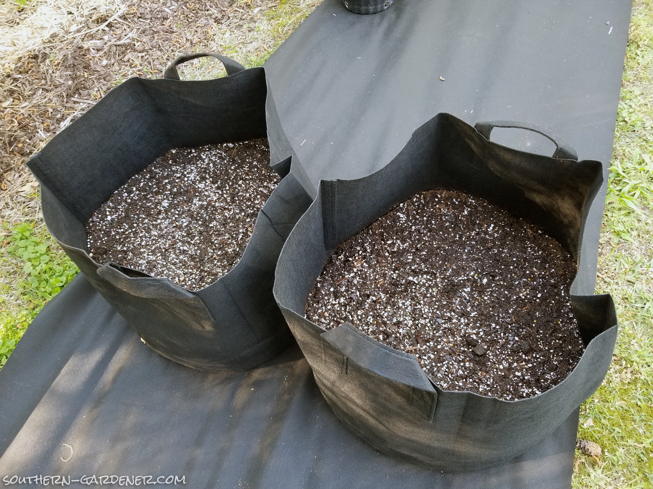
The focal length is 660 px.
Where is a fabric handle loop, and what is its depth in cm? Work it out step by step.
Position in the image: (555, 139)
Endpoints: (476, 123), (574, 149)
Apparent span = √((574 - 476)² + (149 - 123)²) = 101 px
Real span ≈ 13.6 cm
Distance = focal length · real span / apparent span = 660 · 13.6 / 101 = 88.9 cm
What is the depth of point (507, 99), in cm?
117.2
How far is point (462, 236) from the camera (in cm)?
99.4
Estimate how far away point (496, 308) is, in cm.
92.1
